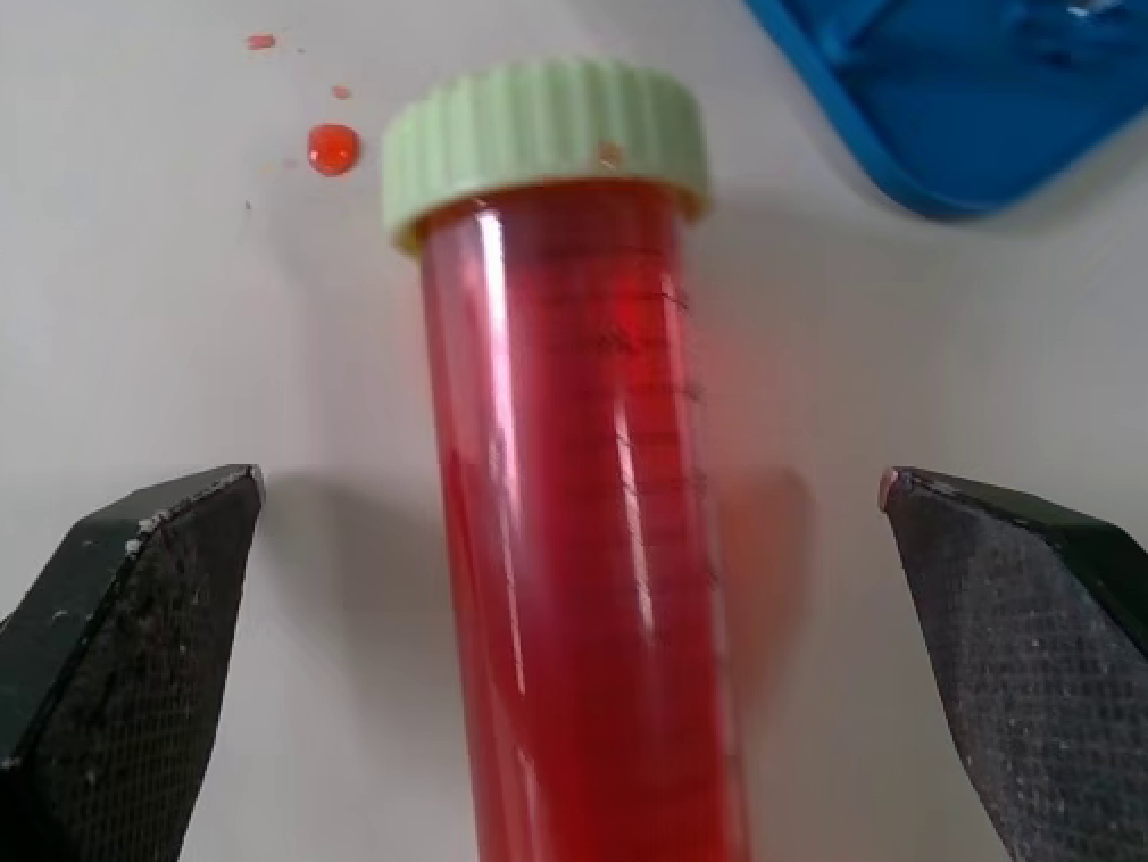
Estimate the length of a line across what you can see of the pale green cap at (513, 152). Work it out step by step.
Actual size ≈ 3.5 cm
Edges: (382, 170), (704, 127)
Size in pixels = √((704 - 382)² + (170 - 127)²) = 325 px
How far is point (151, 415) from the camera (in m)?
0.106
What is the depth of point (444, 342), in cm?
9.5
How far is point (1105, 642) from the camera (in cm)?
6.4
